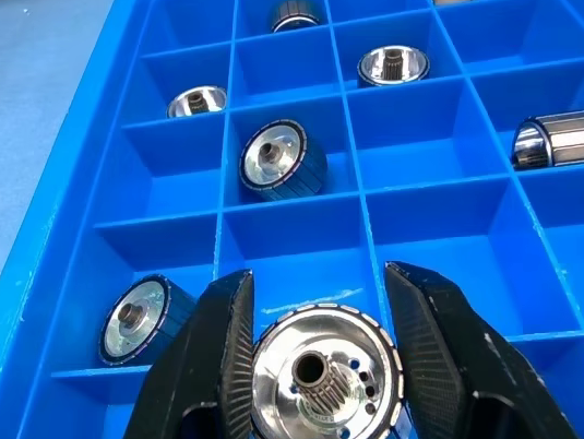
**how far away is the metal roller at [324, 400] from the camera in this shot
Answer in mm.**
94 millimeters

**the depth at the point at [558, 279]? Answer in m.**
0.124 meters

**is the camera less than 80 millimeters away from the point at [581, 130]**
No

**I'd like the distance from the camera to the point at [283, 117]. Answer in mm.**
191 millimeters

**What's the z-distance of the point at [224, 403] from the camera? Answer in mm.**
66 millimeters

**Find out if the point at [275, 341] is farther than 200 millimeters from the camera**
No

